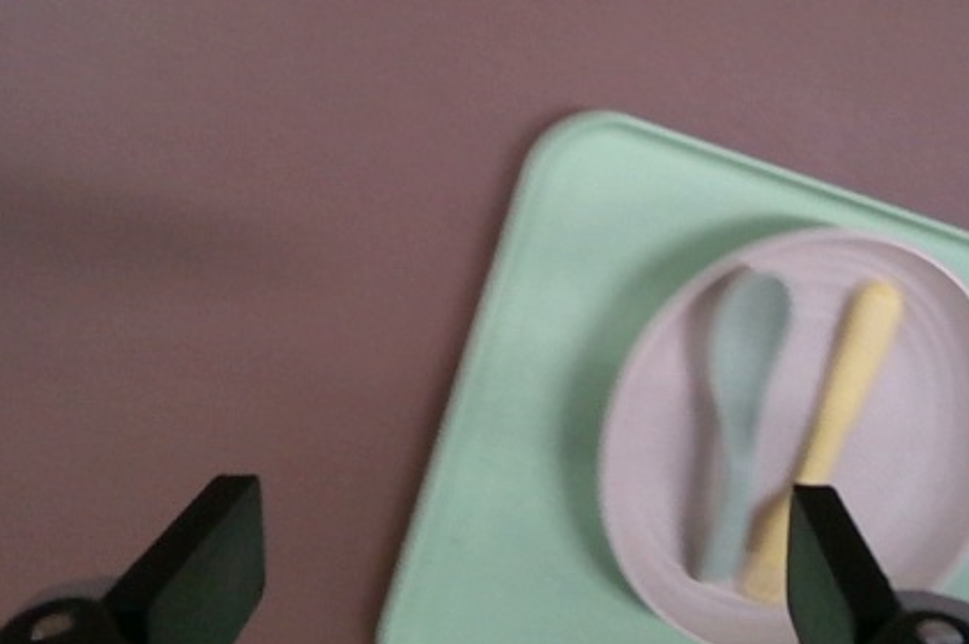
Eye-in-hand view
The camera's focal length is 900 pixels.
Input: Please report the up or down distance, in the wrist camera image, between the gripper's pointing line and the green tray seen at (512, 622). Roughly is fine.
Output: 141 millimetres down
Input: does the gripper need to shift right to line up with the grey-green spoon seen at (751, 313)
Output: Yes
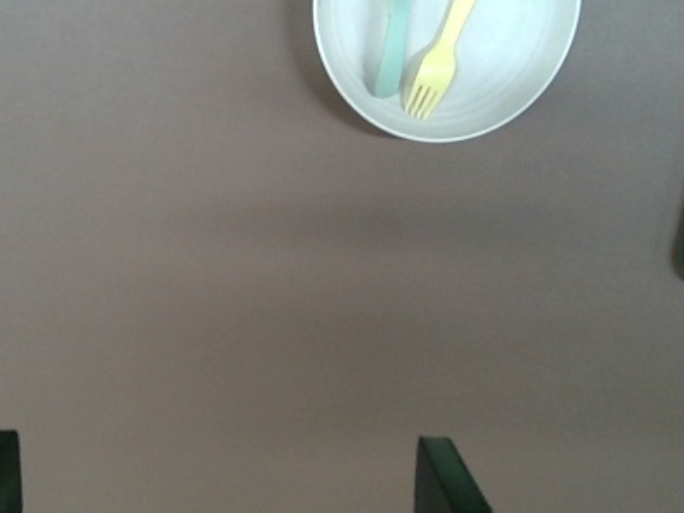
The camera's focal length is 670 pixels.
Input: Please report the up or down distance, in the wrist camera image, between the gripper's pointing line and the fork seen at (438, 64). Roughly is fine.
Output: 149 millimetres up
Input: does the gripper need to shift right to line up with the fork seen at (438, 64)
Output: Yes
